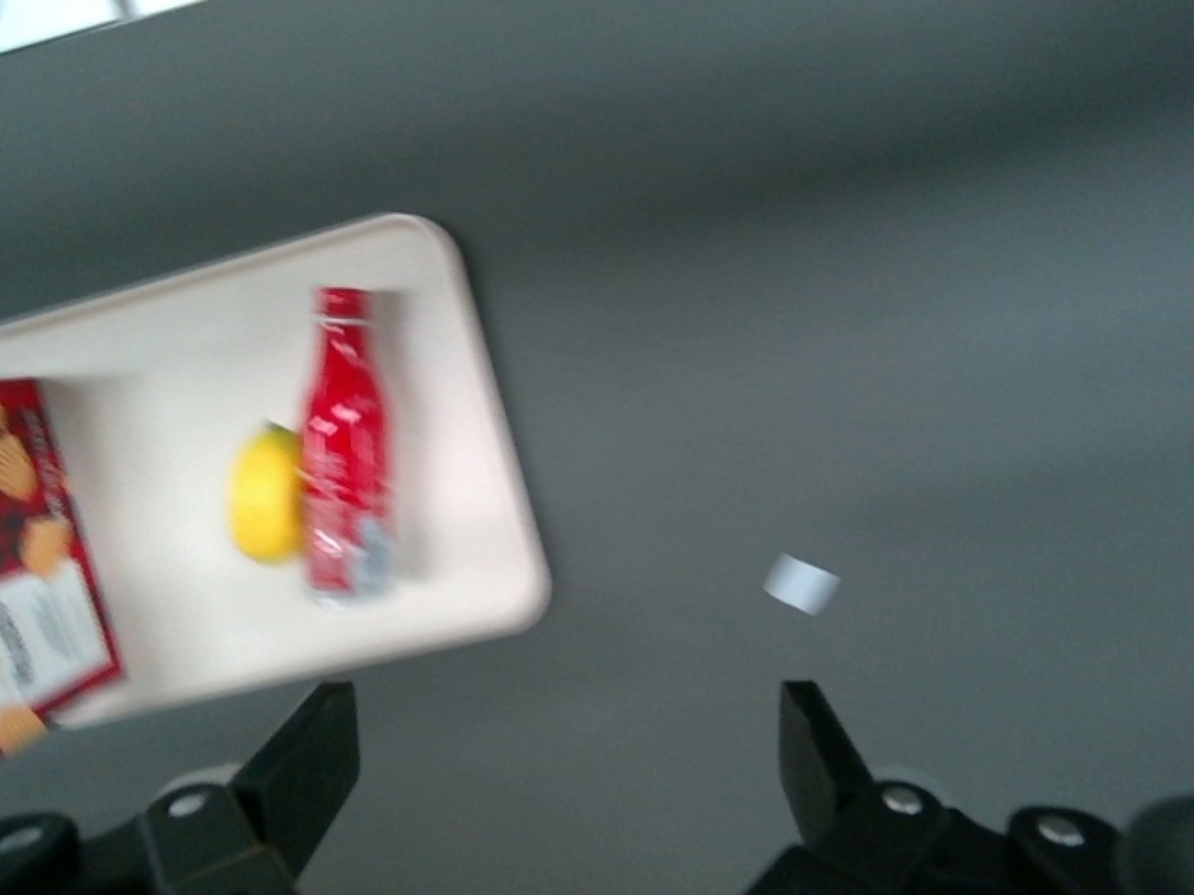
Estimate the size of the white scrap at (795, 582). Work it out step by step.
Real size ≈ 4.0 cm
Edge pixels: (771, 572), (829, 597)
Size in pixels = sqrt((829 - 771)^2 + (597 - 572)^2) = 63 px
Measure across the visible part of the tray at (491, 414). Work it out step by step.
Real size ≈ 27.2 cm
Edge pixels: (192, 271), (283, 681)
Size in pixels = sqrt((283 - 192)^2 + (681 - 271)^2) = 420 px
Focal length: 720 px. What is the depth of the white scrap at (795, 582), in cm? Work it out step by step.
Distance = focal length * real size / size in pixels = 720 * 4.0 / 63 = 45.7 cm
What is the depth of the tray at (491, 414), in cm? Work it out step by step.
Distance = focal length * real size / size in pixels = 720 * 27.2 / 420 = 46.6 cm
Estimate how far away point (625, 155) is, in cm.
43.3
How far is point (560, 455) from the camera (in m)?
0.446
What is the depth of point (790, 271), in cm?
43.7
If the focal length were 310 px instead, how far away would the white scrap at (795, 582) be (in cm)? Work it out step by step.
Distance = focal length * real size / size in pixels = 310 * 4.0 / 63 = 19.7 cm
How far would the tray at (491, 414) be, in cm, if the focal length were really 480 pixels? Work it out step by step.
Distance = focal length * real size / size in pixels = 480 * 27.2 / 420 = 31.1 cm
